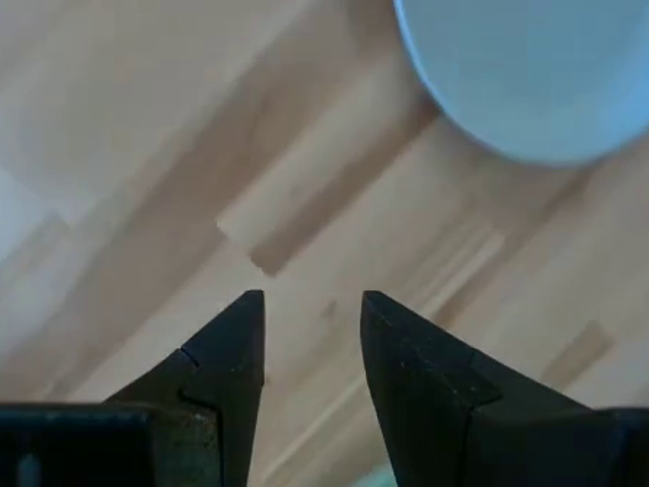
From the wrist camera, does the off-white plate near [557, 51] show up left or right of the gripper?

right

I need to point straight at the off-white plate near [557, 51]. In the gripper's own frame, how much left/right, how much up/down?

right by 14.4 centimeters, then up by 6.1 centimeters

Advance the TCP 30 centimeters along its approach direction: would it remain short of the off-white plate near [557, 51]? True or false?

false

